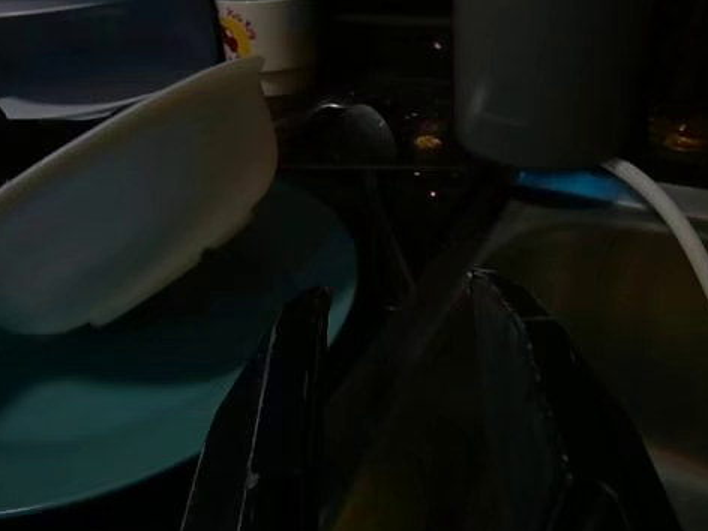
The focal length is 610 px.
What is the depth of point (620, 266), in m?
0.35
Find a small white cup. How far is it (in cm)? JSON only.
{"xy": [269, 20], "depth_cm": 49.3}
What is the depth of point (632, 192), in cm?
37.6
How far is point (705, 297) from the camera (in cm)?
33.2
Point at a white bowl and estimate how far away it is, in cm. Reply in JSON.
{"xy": [122, 210], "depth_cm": 18.8}
